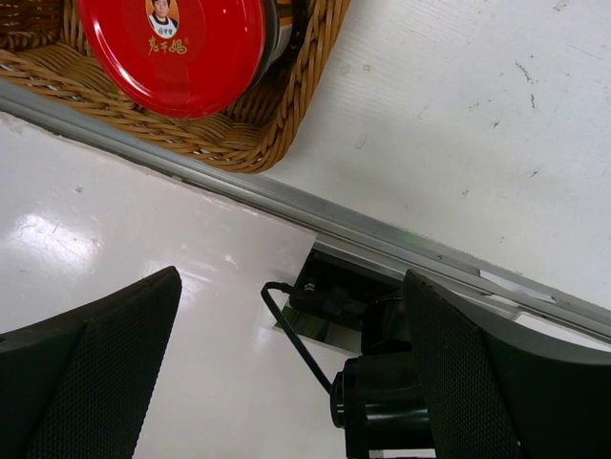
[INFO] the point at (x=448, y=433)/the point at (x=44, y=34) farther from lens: the point at (x=44, y=34)
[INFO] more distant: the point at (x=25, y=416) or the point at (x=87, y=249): the point at (x=87, y=249)
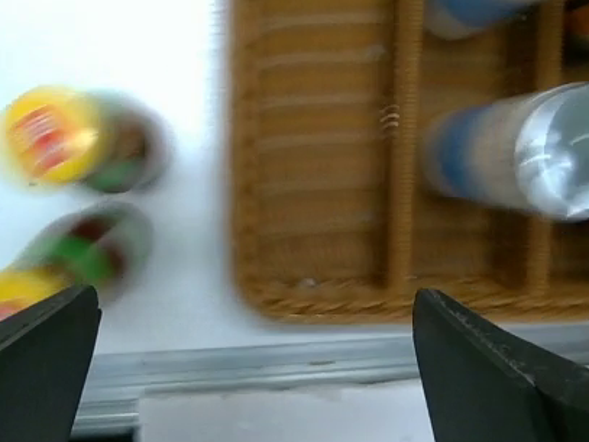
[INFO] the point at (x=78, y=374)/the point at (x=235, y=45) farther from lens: the point at (x=235, y=45)
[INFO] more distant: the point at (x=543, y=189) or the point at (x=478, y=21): the point at (x=478, y=21)
